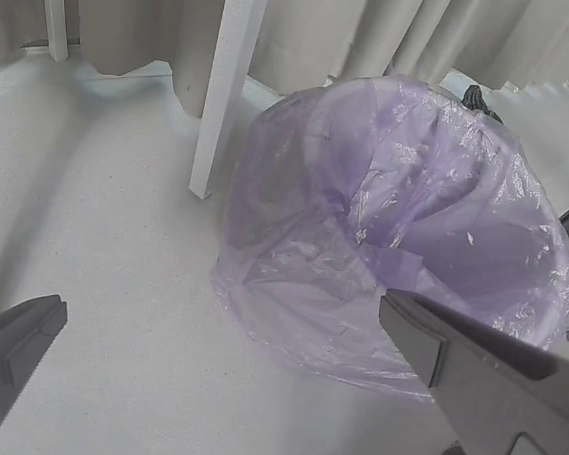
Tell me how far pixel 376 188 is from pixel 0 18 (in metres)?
0.581

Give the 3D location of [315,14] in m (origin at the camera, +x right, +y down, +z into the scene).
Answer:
(0.058, -0.311, 0.450)

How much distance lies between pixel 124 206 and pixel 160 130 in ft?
0.455

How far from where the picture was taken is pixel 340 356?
0.737 ft

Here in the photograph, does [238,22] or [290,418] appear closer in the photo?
[238,22]

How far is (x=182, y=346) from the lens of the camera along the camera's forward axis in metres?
0.355

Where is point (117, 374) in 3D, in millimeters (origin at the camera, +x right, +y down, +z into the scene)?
(-157, 155, 318)

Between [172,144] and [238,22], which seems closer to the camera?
[238,22]

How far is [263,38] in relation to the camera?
1.652 feet

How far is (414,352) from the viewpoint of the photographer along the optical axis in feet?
0.291

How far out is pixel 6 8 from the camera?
333mm

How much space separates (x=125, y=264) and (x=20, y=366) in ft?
1.054

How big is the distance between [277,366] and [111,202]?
0.272 metres

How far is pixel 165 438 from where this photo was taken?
0.308 m

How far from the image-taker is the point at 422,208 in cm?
35.6

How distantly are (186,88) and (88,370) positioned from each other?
38.5 cm

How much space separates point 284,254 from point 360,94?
158 millimetres

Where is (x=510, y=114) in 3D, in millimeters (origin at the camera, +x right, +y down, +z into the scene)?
(683, -289, 914)

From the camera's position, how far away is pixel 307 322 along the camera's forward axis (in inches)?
8.51

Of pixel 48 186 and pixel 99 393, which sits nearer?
pixel 99 393

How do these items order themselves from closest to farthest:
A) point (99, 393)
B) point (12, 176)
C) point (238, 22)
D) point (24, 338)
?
point (24, 338) < point (238, 22) < point (99, 393) < point (12, 176)

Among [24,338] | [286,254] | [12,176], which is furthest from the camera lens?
[12,176]

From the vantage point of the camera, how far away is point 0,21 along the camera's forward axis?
1.111 ft
